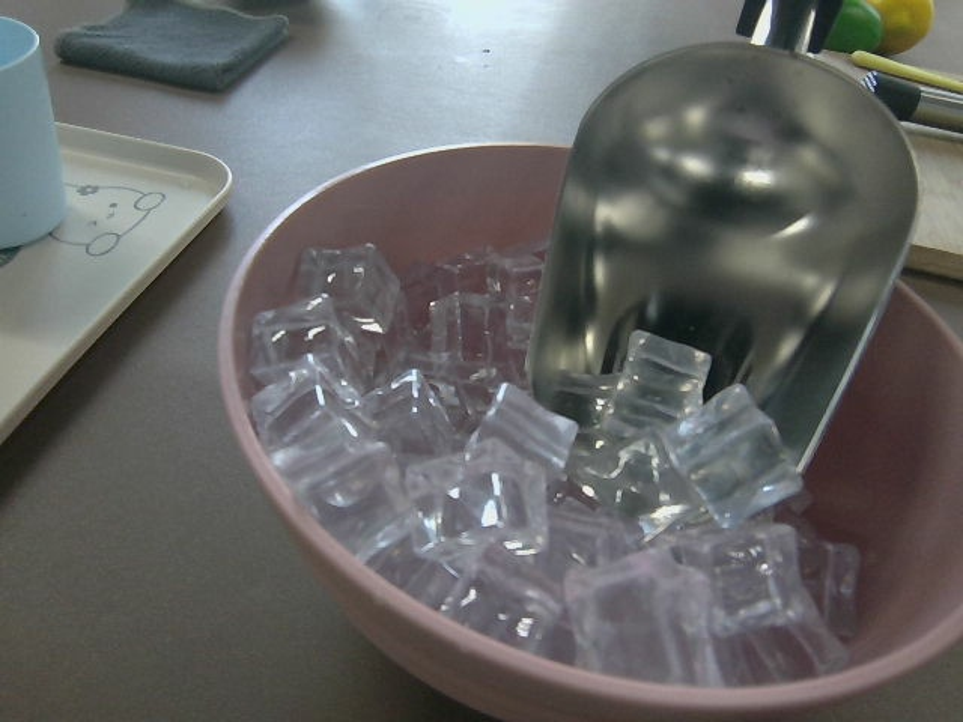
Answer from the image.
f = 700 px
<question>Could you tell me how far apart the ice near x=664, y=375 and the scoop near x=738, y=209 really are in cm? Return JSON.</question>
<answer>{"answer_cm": 5.4}</answer>
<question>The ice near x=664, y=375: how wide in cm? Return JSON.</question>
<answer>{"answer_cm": 2.3}</answer>
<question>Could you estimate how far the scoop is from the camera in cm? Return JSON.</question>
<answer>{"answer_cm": 20.3}</answer>
